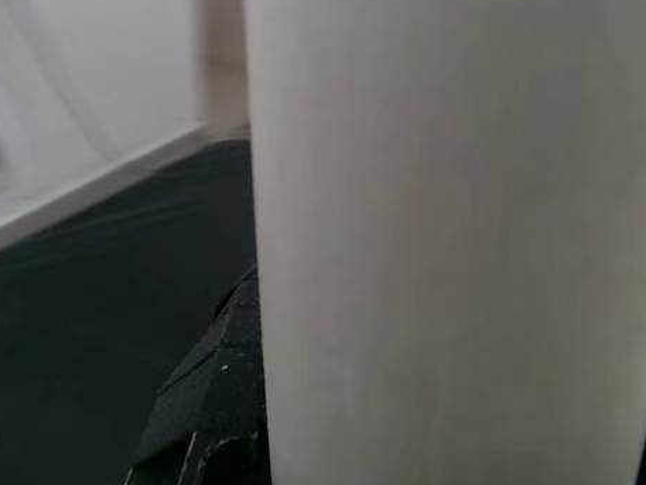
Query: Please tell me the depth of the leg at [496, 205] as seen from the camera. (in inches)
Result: Roughly 1.9 in from the viewpoint.
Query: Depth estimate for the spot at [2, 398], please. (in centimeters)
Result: Around 30.1 cm.
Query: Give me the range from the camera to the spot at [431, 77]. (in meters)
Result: Roughly 0.045 m from the viewpoint.
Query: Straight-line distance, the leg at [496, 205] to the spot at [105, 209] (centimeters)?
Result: Estimated: 45.3 cm.
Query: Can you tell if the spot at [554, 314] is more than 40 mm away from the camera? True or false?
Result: True.
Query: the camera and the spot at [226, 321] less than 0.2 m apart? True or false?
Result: True.
